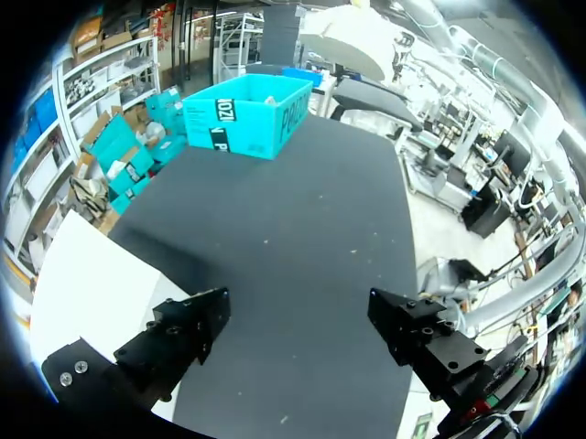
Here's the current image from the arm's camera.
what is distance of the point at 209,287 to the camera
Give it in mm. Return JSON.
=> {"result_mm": 279}
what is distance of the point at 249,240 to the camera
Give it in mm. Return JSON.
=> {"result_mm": 342}
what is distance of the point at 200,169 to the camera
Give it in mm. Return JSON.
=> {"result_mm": 440}
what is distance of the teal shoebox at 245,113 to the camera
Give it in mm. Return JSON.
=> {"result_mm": 391}
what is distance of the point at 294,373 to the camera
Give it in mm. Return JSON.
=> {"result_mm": 219}
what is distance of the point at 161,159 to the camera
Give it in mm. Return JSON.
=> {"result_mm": 1237}
